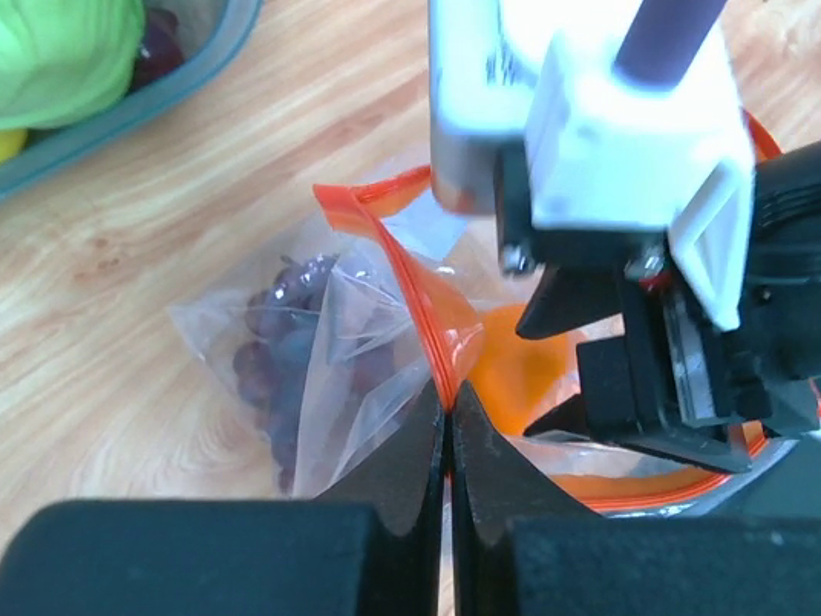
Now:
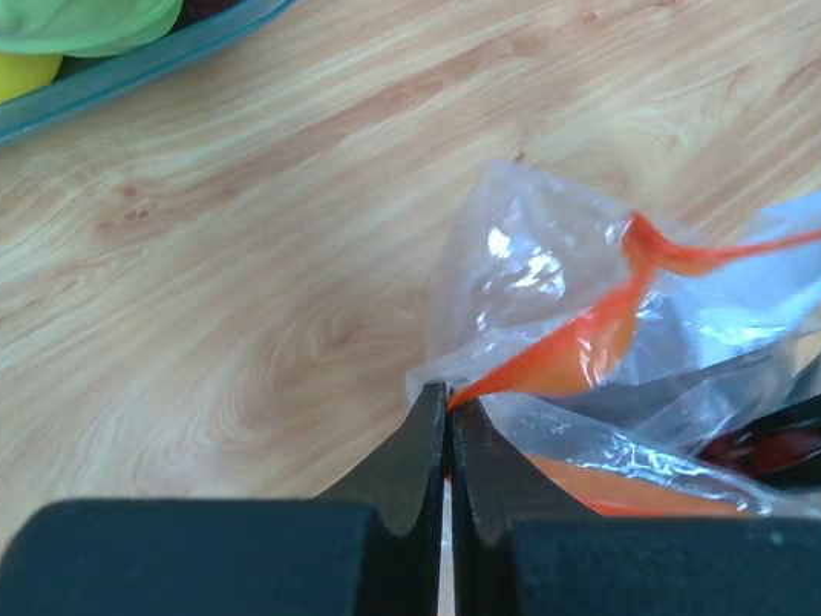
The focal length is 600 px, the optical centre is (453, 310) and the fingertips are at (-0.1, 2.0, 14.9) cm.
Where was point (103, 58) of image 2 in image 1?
[64, 127]
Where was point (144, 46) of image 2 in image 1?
[101, 113]
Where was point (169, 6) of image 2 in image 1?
[118, 76]
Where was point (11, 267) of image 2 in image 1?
out of view
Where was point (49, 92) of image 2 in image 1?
[19, 161]
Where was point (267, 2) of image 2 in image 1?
[211, 60]
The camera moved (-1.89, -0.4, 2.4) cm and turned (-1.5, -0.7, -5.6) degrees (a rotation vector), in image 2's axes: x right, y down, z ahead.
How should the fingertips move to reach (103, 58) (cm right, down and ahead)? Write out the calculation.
Same point in image 1: (64, 127)
Lens distortion: small
Without the rotation = (64, 127) rotated by (1.5, 0.7, 5.6) degrees = (91, 74)
Shift in y = 74 - 58 = 16 px
Pixels from centre = 74 - 310 = -236 px
Depth = (focal length · move down - pixels from centre · move ahead) / shift = (600 · (-0.4) - (-236) · 2.4) / 16 = (-240 - (-566.4)) / 16 = 326.4 / 16 = 20.4 cm
Right of the camera ≈ -12.1 cm
Down from the camera ≈ -8.7 cm
From the fingertips = (right, down, depth) - fingertips = (-12.1, -8.7, 20.4) - (-0.1, 2.0, 14.9) = (-12.0, -10.7, 5.5) cm
Between the fingers? no
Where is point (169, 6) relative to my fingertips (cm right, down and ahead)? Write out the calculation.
Same point in image 1: (118, 76)
Lens distortion: small
Without the rotation = (118, 76) rotated by (1.5, 0.7, 5.6) degrees = (149, 28)
Shift in y = 28 - 6 = 22 px
Pixels from centre = 28 - 310 = -282 px
Depth = (focal length · move down - pixels from centre · move ahead) / shift = (600 · (-0.4) - (-282) · 2.4) / 22 = (-240 - (-676.8)) / 22 = 436.8 / 22 = 19.9 cm
Right of the camera ≈ -9.6 cm
Down from the camera ≈ -10.2 cm
From the fingertips = (right, down, depth) - fingertips = (-9.6, -10.2, 19.9) - (-0.1, 2.0, 14.9) = (-9.5, -12.2, 5.0) cm
Between the fingers? no
